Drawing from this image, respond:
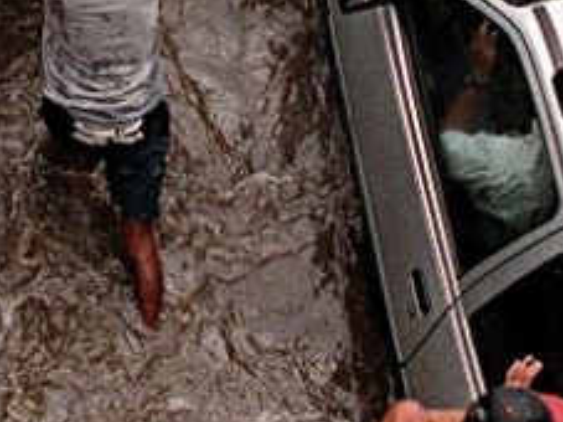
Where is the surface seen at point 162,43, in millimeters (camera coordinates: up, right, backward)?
(612, -435, -7651)

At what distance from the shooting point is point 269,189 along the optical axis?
733cm

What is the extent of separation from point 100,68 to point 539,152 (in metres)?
1.31

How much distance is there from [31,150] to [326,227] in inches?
41.7

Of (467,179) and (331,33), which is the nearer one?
(467,179)

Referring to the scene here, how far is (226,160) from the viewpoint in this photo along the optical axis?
7.39 metres

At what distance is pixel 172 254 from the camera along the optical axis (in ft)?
23.4

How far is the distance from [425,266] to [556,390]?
749 mm

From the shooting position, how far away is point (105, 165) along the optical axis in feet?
21.5

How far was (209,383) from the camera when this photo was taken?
22.5 ft

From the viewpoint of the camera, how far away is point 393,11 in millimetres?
6537

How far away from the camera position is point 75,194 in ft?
23.6

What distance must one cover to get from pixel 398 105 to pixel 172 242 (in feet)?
3.71

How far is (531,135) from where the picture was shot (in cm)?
587

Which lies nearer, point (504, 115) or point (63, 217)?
point (504, 115)

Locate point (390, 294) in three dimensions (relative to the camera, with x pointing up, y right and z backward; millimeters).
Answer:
(-265, 349, -6682)

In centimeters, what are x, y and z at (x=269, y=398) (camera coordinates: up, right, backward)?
(-61, -4, -685)

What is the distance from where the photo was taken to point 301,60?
7.67 meters

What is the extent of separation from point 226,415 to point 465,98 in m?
1.36

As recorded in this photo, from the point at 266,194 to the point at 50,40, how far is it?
1.39 metres

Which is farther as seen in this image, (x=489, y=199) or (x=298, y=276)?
(x=298, y=276)
